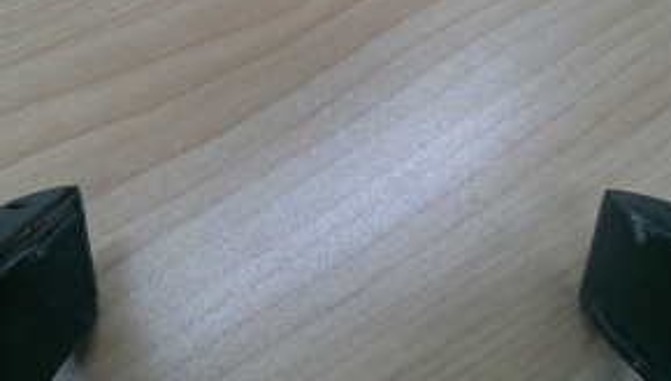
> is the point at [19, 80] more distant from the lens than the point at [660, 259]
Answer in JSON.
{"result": true}
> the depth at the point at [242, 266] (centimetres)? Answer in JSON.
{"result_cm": 9.7}
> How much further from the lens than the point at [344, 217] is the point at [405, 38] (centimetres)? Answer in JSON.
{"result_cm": 2.1}
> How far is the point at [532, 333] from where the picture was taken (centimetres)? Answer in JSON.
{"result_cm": 9.6}
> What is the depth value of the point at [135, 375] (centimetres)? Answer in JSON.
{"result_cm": 8.7}
